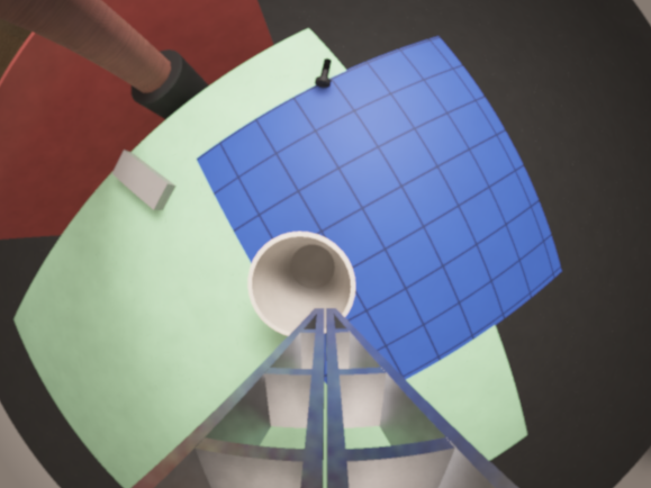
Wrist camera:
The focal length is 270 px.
The estimated depth of the bolt at [324, 79] from the camera is 10.6 inches.
A straight line from pixel [394, 78] to pixel [370, 89] would be 1.4 inches long.
The cup at [299, 280] sits 11.7 inches from the camera.
From where the picture was taken, the block at [144, 180] is about 11.1 inches away.
The scene depth at pixel [154, 386] is 12.6 inches.
Measured from the camera, pixel [370, 89] is 11.3 inches away.
The depth of pixel [213, 169] is 11.7 inches.
